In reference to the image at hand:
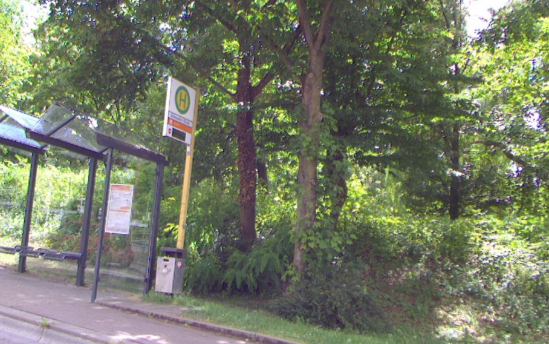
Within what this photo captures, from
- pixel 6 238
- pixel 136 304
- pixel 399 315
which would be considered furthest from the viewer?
pixel 6 238

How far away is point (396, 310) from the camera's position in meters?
11.5

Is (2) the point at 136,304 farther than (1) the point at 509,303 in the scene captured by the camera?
No

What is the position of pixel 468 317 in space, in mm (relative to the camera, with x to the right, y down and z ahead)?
(3471, 2531, 11082)

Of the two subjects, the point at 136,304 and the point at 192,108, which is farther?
the point at 192,108

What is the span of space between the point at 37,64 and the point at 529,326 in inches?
1124

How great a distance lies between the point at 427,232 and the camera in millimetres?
14472

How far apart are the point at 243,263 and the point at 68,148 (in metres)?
4.20

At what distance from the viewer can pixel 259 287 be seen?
12.2 metres

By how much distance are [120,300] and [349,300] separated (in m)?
3.69

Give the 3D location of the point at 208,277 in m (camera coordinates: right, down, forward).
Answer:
(-1.33, 2.02, 11.74)

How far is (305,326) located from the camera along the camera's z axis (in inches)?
349

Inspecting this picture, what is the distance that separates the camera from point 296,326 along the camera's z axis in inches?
338

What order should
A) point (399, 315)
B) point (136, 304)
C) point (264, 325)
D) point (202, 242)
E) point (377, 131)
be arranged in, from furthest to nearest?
point (377, 131) > point (202, 242) > point (399, 315) > point (136, 304) > point (264, 325)

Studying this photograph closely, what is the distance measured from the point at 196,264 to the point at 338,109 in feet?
13.6

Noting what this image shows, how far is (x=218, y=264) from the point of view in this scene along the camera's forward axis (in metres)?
12.7

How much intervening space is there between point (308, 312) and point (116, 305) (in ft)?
9.84

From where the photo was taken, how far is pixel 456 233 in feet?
44.7

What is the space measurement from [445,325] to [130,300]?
18.6 ft

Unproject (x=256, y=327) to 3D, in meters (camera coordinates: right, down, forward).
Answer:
(-0.24, 2.00, 7.87)

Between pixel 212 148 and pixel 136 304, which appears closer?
pixel 136 304

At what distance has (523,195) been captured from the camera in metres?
26.4

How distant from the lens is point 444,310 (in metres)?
11.5
